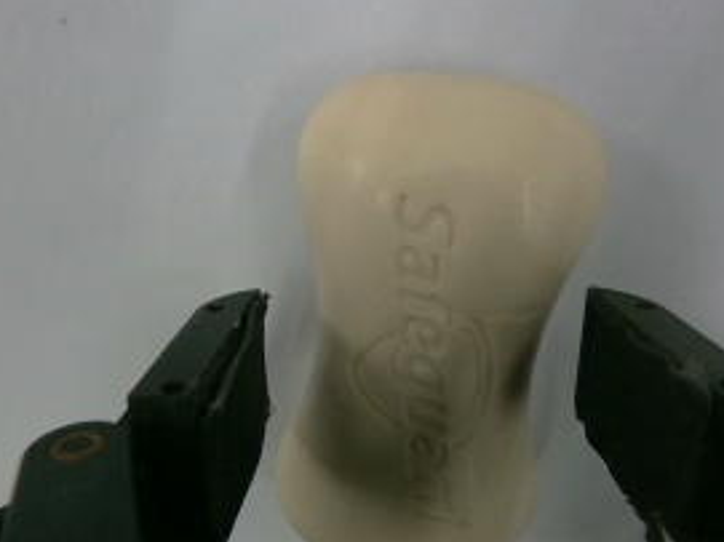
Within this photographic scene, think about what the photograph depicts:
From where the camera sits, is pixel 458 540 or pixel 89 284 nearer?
pixel 458 540

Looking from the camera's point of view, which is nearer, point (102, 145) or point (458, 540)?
point (458, 540)

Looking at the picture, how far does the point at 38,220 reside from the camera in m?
0.12

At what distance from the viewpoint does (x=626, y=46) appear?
107 mm

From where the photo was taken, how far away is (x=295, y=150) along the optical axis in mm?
116

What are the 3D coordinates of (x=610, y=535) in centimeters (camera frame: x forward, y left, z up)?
(14.1, -6.2, -6.6)

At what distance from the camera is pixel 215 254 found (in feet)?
0.40

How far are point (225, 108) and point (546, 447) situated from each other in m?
0.10

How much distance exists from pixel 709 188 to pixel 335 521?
0.314 feet

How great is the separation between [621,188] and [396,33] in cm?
5.3

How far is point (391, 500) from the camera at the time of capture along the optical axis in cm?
8.9

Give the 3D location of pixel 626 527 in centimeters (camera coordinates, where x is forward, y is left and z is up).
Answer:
(14.0, -6.6, -6.4)

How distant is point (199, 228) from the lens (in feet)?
0.40

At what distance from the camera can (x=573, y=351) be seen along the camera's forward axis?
131 millimetres

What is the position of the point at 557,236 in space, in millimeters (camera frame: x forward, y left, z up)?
(78, -27, 5)

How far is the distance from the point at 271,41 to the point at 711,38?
8.2 centimetres

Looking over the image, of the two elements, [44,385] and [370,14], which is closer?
[370,14]

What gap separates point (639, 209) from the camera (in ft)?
0.38

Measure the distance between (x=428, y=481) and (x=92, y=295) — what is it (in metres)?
0.08

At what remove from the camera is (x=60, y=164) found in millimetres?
118

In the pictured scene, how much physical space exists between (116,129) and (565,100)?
0.287 ft
